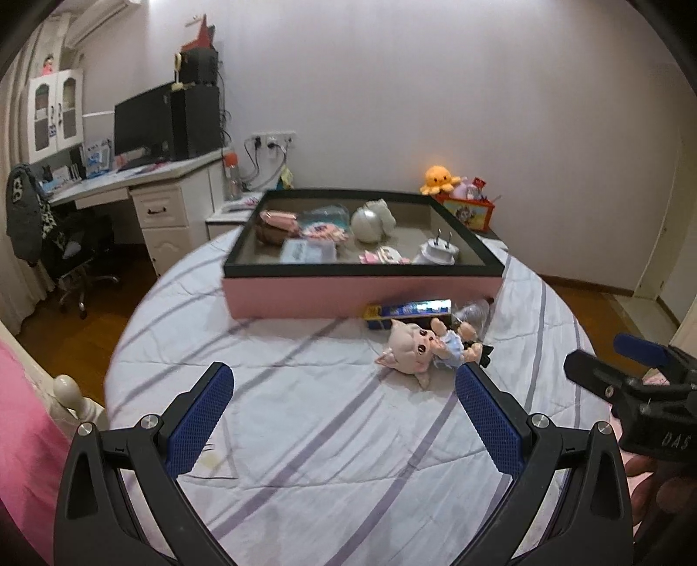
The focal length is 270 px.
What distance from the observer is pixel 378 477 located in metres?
0.13

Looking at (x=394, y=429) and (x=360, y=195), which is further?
(x=360, y=195)

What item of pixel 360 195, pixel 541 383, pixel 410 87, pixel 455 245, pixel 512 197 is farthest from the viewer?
pixel 512 197

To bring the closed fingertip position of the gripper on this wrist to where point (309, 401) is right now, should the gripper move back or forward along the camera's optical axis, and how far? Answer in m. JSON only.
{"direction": "forward", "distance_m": 0.049}

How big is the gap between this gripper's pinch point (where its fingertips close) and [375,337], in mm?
113

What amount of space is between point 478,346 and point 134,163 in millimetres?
1825

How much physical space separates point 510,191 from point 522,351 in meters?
1.51

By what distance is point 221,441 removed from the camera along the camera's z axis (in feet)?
0.47

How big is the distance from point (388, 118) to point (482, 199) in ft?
2.11

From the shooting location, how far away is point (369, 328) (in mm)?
247

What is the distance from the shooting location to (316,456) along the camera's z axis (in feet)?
0.47

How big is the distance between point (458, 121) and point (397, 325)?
140.6 cm

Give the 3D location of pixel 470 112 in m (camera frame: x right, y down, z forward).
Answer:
(0.683, -0.931, 1.084)

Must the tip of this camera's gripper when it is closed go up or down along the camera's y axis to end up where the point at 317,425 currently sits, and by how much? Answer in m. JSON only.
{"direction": "down", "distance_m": 0.059}

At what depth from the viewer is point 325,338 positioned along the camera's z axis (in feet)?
0.77

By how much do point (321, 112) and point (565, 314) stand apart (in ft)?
4.43

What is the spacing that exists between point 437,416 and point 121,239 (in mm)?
2448

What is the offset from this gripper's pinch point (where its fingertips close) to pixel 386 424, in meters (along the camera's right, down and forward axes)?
(0.031, 0.060, 0.037)

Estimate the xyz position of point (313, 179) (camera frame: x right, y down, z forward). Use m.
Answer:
(-0.155, -0.586, 1.378)

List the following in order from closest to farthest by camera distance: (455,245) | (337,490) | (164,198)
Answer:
(337,490) → (455,245) → (164,198)

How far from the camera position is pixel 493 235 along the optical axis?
122.8 centimetres

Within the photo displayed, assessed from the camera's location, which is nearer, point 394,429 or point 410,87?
point 394,429

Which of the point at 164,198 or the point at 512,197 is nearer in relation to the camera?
the point at 164,198

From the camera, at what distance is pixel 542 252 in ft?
4.96

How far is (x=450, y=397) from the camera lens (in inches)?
7.31

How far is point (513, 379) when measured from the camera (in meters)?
0.20

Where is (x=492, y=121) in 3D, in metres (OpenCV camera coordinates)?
(0.826, -0.907, 1.093)
